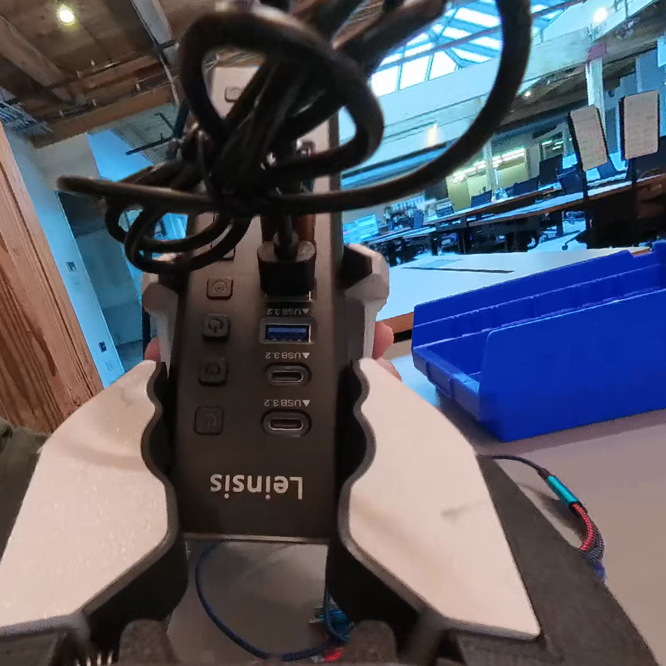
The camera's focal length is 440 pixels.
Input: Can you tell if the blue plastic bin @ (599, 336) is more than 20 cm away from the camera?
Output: Yes
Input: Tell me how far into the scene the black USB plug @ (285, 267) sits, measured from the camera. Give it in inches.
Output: Looking through the camera, the black USB plug @ (285, 267) is about 4.7 in away.
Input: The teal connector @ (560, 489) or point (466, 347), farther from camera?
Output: Looking at the teal connector @ (560, 489) and point (466, 347), the one further back is point (466, 347).
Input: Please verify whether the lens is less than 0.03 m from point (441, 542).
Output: No
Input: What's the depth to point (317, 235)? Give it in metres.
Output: The distance from the camera to point (317, 235) is 0.131 m.
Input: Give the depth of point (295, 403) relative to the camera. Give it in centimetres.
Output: The distance between the lens and point (295, 403) is 11.3 cm.
